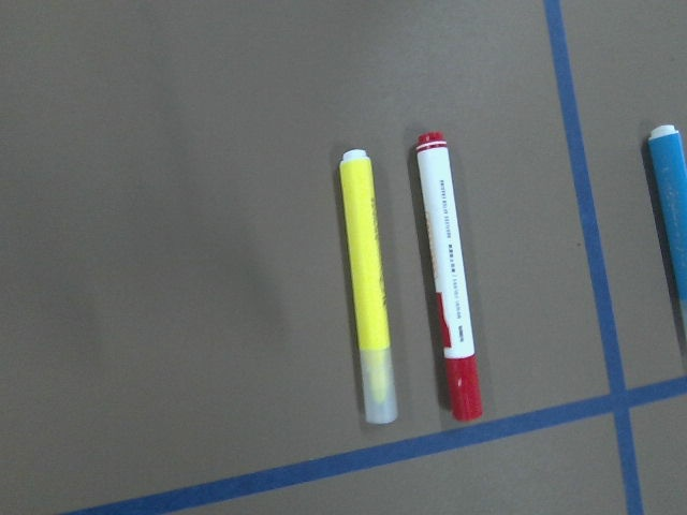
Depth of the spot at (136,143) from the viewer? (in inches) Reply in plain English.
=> The range from the camera to the spot at (136,143) is 9.4 inches.
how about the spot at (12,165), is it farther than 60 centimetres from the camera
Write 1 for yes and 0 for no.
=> 0
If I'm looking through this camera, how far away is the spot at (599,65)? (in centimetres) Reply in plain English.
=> The depth of the spot at (599,65) is 28.4 centimetres.
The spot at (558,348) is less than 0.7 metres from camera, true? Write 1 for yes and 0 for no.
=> 1
